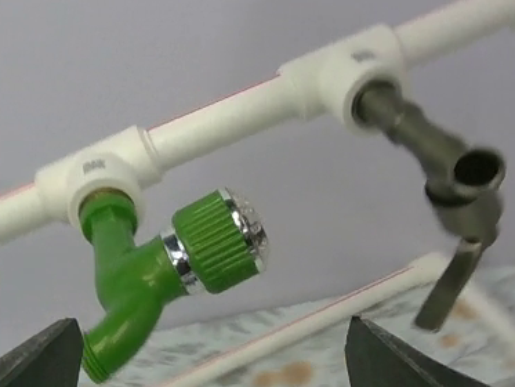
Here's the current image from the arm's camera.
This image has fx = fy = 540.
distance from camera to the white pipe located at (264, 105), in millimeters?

288 millimeters

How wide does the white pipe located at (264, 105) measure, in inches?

0.9 inches

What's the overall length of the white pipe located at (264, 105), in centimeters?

7.9 centimeters

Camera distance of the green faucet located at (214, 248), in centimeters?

20.1 centimeters

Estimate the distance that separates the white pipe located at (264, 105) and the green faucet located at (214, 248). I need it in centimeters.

12.0 centimeters

